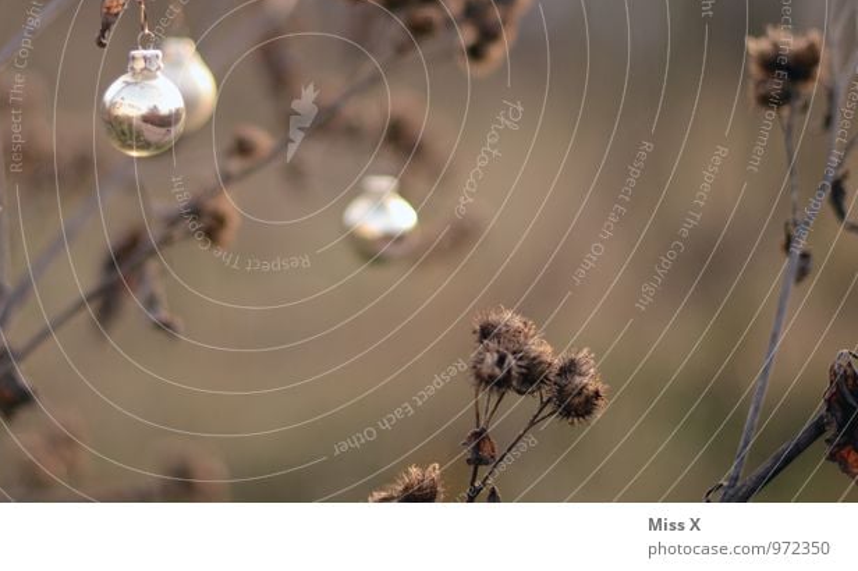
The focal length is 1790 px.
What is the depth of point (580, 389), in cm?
63.5
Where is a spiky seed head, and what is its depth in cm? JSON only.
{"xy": [783, 64], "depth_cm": 71.0}
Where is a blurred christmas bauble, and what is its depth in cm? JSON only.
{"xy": [142, 107], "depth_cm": 63.7}
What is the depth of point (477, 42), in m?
0.788
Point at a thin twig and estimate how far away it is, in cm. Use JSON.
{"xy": [95, 293], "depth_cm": 72.5}
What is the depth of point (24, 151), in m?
0.878
